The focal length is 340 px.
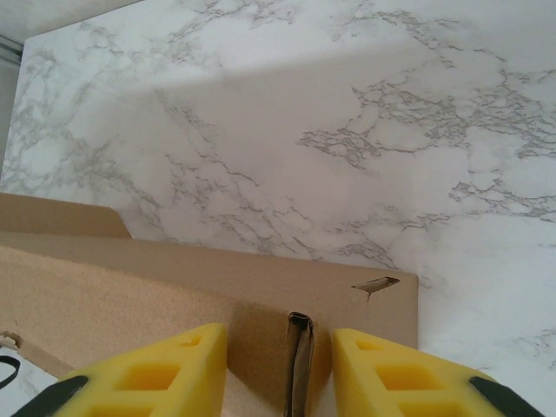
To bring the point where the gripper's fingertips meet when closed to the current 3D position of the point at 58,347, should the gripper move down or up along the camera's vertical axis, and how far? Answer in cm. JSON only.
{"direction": "down", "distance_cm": 2.6}

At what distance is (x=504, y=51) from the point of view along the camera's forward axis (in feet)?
0.668

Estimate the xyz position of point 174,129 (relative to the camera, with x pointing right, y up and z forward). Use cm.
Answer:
(-10.6, 8.3, 34.9)

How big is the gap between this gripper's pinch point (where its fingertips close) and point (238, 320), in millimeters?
14

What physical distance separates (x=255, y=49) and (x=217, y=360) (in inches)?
11.30

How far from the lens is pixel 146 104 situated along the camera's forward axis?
37.7cm

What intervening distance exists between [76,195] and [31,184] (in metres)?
0.128

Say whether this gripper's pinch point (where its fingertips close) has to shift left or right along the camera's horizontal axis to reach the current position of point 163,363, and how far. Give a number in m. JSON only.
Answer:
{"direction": "left", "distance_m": 0.024}

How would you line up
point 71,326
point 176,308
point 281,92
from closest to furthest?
point 176,308
point 71,326
point 281,92

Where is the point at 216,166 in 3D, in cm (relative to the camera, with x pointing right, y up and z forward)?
(-5.6, 4.1, 31.3)

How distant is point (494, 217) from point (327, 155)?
117mm

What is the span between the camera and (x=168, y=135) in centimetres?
35.2

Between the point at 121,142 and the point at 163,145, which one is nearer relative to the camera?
the point at 163,145

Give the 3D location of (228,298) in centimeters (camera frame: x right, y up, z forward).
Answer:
(-1.5, -2.6, 10.1)

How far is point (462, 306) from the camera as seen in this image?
7.94 inches

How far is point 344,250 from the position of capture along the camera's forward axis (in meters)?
0.243

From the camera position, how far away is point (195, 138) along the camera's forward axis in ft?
1.088

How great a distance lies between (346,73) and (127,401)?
253mm

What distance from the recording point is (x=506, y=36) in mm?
204

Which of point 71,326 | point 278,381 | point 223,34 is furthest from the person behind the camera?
point 223,34

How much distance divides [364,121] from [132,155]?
0.860 feet

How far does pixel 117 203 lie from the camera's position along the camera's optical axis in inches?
15.14

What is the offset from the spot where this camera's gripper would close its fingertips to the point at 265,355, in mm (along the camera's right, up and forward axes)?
(-4, -3, -2)

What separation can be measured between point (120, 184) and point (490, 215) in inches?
14.08

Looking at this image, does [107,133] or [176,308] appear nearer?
[176,308]

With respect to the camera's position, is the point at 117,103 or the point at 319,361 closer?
the point at 319,361

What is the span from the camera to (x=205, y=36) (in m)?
0.339
